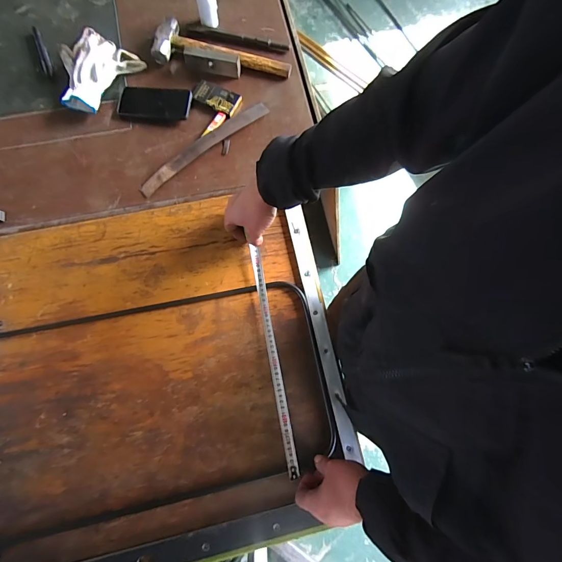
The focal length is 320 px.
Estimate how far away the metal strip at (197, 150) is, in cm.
68.1
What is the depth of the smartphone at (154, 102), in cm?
72.0
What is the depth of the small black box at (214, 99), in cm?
72.4
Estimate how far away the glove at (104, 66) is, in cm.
71.3
